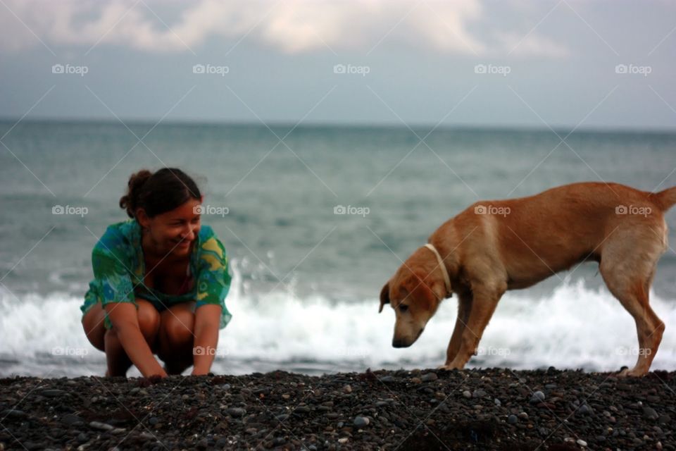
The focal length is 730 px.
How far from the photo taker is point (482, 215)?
20.1ft

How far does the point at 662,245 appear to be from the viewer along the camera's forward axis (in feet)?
19.0

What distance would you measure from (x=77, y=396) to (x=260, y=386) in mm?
1083

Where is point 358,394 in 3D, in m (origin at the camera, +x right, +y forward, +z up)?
(0.12, 4.35, -1.01)

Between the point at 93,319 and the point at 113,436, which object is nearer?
the point at 113,436

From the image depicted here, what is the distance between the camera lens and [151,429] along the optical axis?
3818mm

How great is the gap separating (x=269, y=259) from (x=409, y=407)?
984cm

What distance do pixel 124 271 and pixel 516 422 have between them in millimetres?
2861

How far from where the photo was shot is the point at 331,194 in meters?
19.3

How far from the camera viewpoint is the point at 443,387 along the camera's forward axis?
14.8 feet

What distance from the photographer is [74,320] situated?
999 cm

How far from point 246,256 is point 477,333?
27.8 ft

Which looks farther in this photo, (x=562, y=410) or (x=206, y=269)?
(x=206, y=269)

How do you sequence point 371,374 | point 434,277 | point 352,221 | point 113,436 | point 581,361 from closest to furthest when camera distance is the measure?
point 113,436
point 371,374
point 434,277
point 581,361
point 352,221

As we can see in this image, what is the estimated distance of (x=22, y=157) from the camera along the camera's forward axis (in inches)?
900

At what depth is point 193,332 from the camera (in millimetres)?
5426

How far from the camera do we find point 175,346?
5539 millimetres

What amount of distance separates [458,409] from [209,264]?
2.18m

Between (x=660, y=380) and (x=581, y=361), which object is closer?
(x=660, y=380)

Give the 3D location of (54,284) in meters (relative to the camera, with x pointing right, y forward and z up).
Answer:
(-4.54, 11.74, -0.94)

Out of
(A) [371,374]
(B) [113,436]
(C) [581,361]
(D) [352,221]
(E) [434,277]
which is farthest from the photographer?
(D) [352,221]

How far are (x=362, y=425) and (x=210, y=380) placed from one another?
4.03 feet

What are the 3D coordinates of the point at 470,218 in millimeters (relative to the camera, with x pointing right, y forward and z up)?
(1106, 6102, 56)
